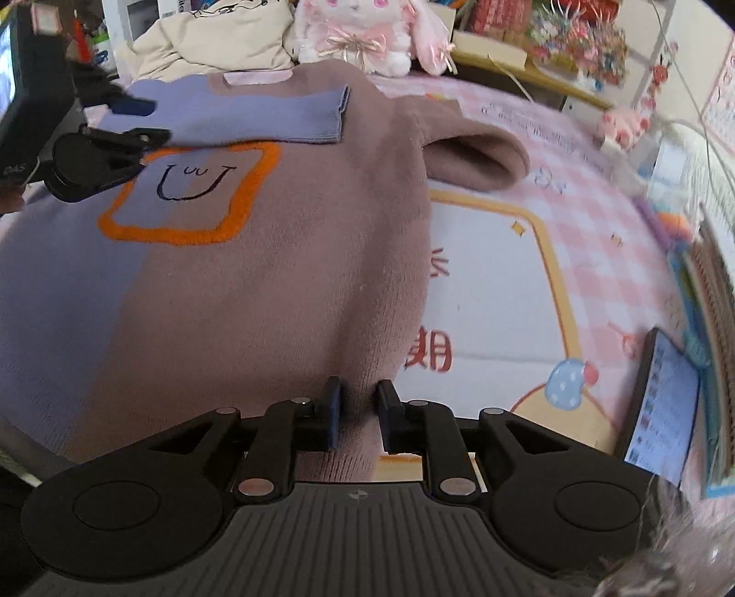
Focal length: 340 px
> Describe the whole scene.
A two-tone garment, brownish-pink and blue with an orange-edged smiley patch, lies on a table with a pink checked cover, with black gripper jaws in the foreground and another black gripper at the upper left. A white and pink plush toy with long ears sits at the back next to some cream fabric. A phone-like device with a lit screen and a stack of books or folders are on the right.
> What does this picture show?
A black gripper is at a pink checked table where a brownish-pink and blue garment with a smiley face patch is spread out.
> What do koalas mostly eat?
Koalas mostly eat eucalyptus leaves.
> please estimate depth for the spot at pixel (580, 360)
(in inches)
7.7 inches
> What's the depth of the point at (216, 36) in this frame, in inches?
14.4 inches
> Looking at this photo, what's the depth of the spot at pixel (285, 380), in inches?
5.9 inches
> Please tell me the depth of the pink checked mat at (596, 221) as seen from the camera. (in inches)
10.8 inches
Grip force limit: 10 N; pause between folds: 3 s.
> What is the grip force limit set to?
10 N
